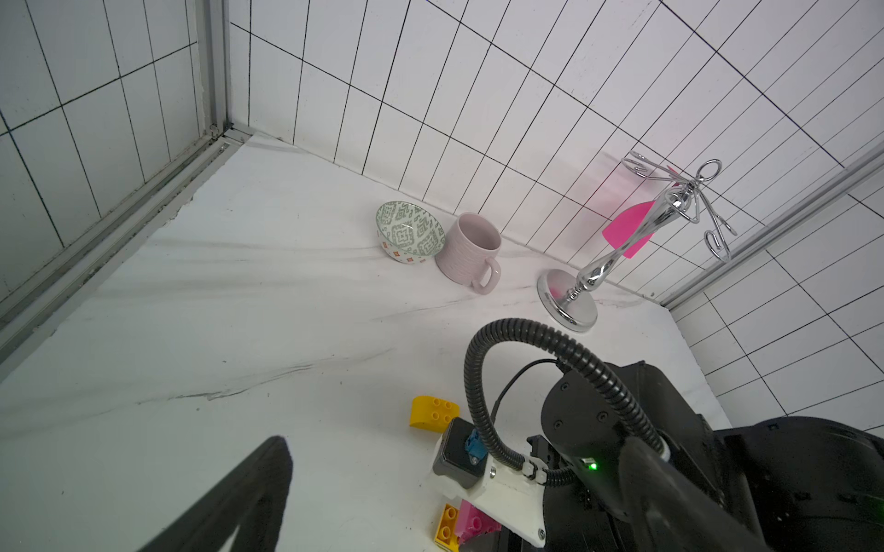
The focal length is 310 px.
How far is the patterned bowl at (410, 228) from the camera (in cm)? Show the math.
True size: about 11.4 cm
Edge pixels: (375, 215), (439, 251)
Apparent size = sqrt((439 - 375)^2 + (251 - 215)^2) = 73 px
Depth = focal length * true size / apparent size = 310 * 11.4 / 73 = 48.4 cm
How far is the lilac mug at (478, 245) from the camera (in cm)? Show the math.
True size: about 11.5 cm
Edge pixels: (459, 283), (490, 222)
Apparent size = sqrt((490 - 459)^2 + (283 - 222)^2) = 68 px
Depth = focal length * true size / apparent size = 310 * 11.5 / 68 = 52.4 cm
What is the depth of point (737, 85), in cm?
54.7
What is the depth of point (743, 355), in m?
0.746
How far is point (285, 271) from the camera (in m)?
0.406
